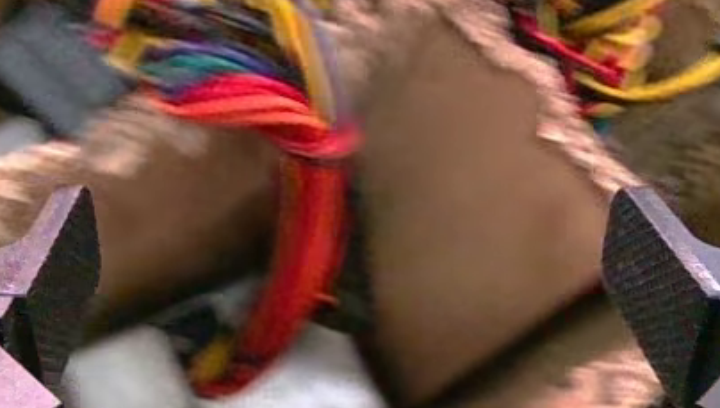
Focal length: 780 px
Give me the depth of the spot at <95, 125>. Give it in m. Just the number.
0.166

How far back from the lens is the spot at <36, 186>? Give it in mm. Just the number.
164

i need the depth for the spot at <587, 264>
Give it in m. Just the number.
0.189

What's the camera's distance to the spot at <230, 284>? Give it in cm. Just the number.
25.5

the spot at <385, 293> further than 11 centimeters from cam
Yes

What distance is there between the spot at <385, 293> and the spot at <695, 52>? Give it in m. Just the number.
0.112

